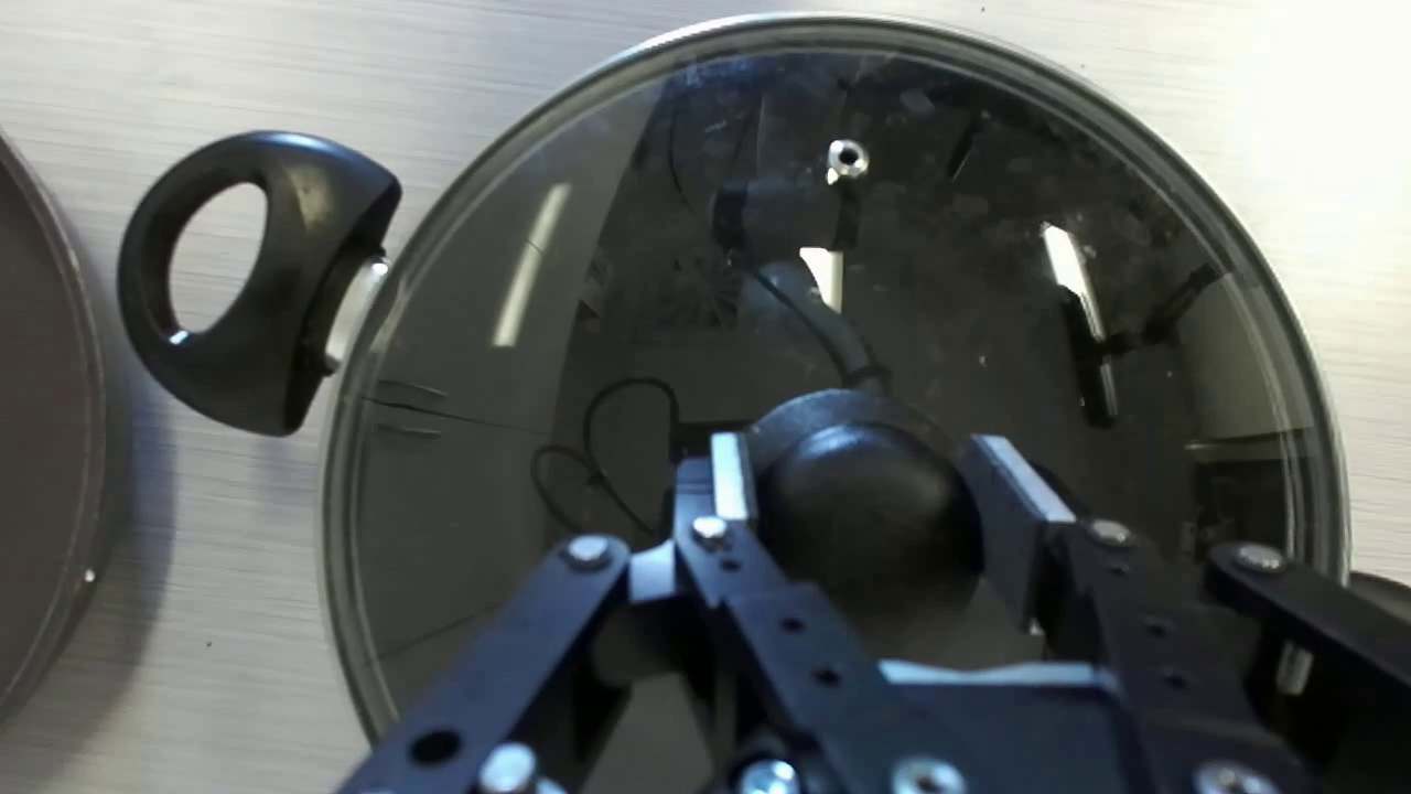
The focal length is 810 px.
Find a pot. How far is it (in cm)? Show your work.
Location: (825, 202)
Edge pixels: (243, 427), (1265, 262)
Span in the image = sqrt((1265 - 243)^2 + (427 - 262)^2) = 1035 px
True span ≈ 26.9 cm
Depth = focal length * true span / span in the image = 810 * 26.9 / 1035 = 21.1 cm
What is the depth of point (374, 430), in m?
0.205
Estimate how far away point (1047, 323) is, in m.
0.207
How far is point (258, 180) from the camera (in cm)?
22.0
